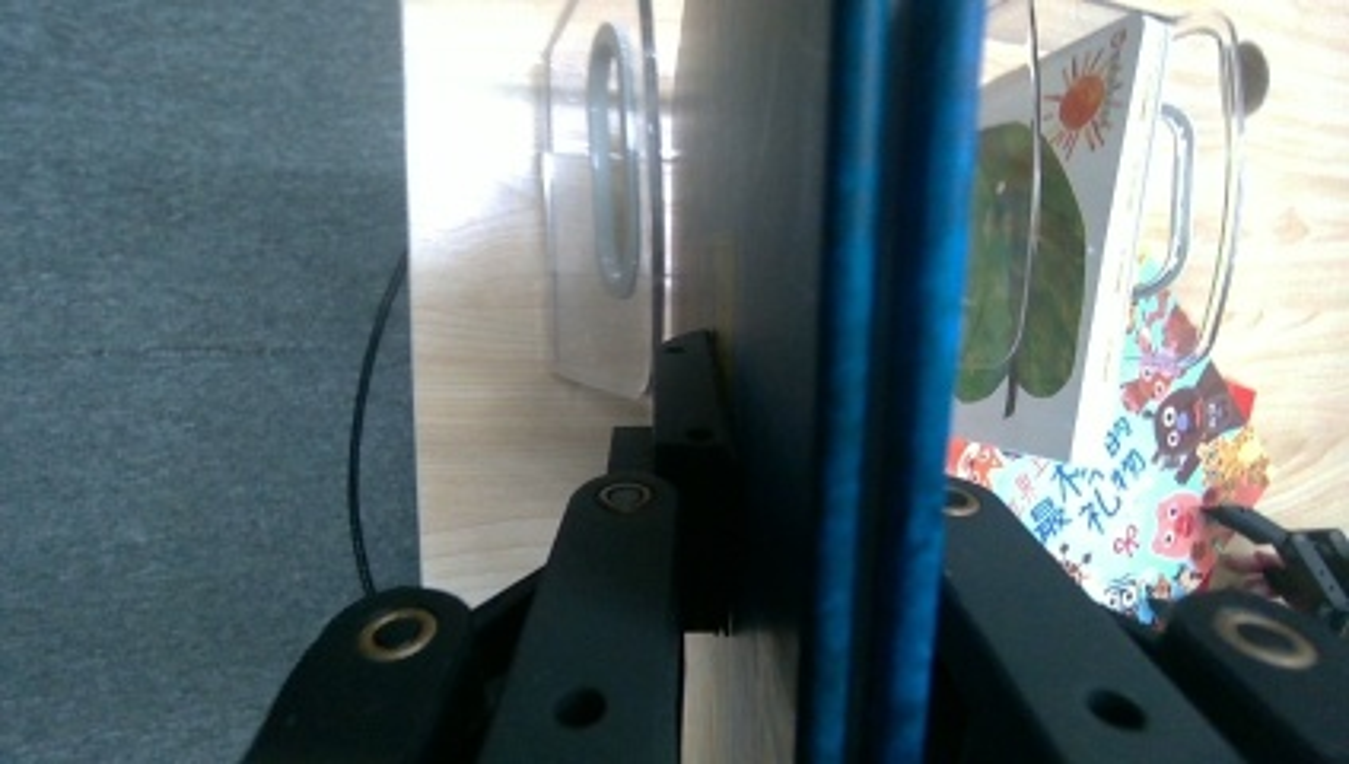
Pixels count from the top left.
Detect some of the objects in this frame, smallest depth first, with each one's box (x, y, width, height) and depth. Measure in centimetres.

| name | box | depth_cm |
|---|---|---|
| white picture book | [951, 16, 220, 449] | 29.5 |
| colorful picture book | [948, 293, 321, 331] | 44.8 |

